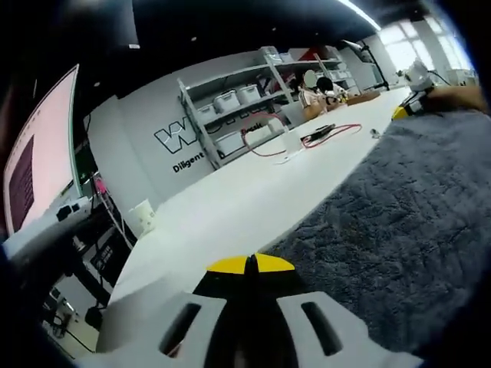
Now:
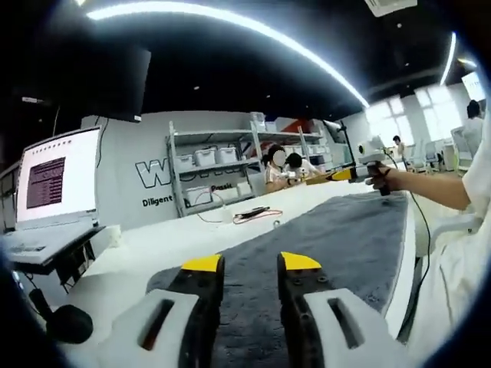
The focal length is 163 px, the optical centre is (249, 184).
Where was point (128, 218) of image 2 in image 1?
[162, 191]
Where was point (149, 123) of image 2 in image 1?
[155, 91]
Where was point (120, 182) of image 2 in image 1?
[143, 158]
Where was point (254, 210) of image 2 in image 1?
[320, 129]
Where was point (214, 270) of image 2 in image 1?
on the gripper
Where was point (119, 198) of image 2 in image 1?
[147, 175]
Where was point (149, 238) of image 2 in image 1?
[185, 203]
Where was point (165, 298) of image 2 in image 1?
on the gripper
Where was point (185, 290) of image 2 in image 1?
on the gripper
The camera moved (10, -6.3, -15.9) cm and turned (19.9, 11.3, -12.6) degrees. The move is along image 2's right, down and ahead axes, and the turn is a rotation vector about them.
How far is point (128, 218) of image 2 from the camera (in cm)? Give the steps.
In image 1: (162, 191)
Lens distortion: too large to triangulate
Depth ~ 178.4 cm
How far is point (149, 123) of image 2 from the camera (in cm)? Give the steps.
In image 1: (155, 91)
Lens distortion: too large to triangulate
Depth ~ 215.1 cm
